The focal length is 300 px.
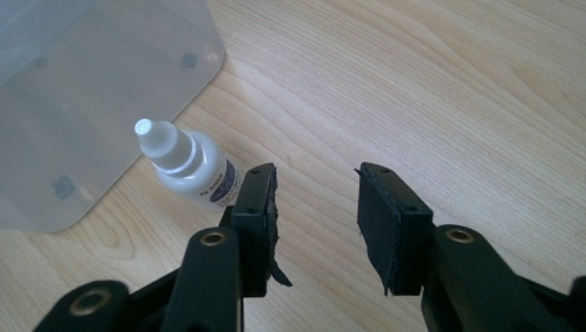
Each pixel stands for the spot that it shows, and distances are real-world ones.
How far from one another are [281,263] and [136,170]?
11.1 centimetres

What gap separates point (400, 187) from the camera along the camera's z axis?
3.27 inches

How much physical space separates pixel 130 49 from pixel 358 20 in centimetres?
15.1

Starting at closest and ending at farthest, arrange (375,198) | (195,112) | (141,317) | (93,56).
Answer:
(141,317), (375,198), (93,56), (195,112)

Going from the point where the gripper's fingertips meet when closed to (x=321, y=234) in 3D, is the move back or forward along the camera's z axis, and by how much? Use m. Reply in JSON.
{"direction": "forward", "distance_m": 0.056}

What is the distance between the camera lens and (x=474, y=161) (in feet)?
0.57

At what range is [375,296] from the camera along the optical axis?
6.14 inches

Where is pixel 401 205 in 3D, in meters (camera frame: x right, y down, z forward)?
(0.027, 0.010, 0.074)

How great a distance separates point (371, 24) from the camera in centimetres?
21.1

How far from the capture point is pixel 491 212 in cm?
16.3

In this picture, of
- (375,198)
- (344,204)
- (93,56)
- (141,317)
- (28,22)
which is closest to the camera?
(141,317)

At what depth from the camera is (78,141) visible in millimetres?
151

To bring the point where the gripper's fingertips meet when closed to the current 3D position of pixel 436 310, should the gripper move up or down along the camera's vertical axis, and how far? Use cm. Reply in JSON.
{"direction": "down", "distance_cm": 2.6}

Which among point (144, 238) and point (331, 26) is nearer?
point (144, 238)

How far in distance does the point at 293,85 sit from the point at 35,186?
0.504ft

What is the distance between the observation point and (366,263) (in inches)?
6.35

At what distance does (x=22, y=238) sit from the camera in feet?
0.61

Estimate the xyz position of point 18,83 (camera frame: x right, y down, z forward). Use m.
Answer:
(-0.105, -0.031, 0.114)

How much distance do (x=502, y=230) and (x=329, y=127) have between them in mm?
110

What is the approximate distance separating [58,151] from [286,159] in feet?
0.39

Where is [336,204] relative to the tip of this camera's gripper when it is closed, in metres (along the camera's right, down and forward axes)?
(0.017, 0.015, 0.061)

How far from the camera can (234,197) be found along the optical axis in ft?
0.55

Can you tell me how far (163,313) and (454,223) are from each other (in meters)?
0.15

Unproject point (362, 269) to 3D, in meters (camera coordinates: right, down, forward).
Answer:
(0.038, 0.055, 0.161)

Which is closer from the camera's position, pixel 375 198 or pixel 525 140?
pixel 375 198

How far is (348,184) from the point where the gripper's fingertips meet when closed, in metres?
0.07
